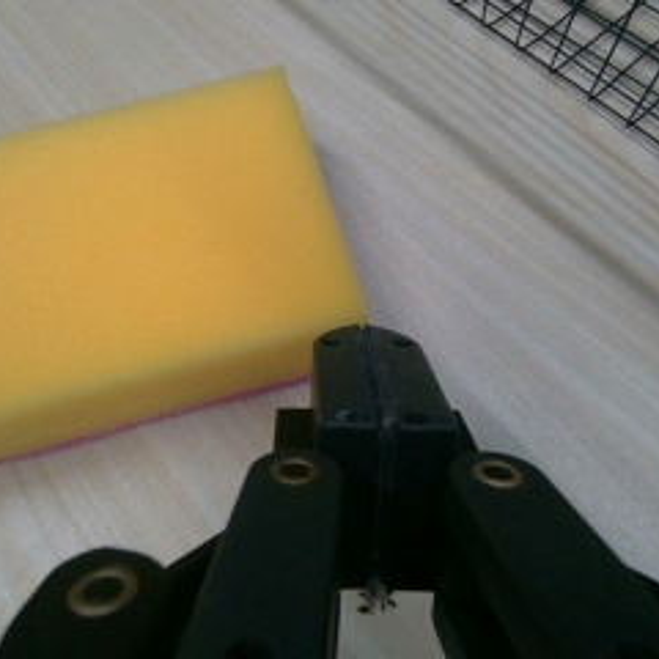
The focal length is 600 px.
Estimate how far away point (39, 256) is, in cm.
12.4
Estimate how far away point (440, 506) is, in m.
0.077
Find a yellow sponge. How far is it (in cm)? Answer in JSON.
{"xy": [89, 273], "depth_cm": 12.2}
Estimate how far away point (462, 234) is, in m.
0.153
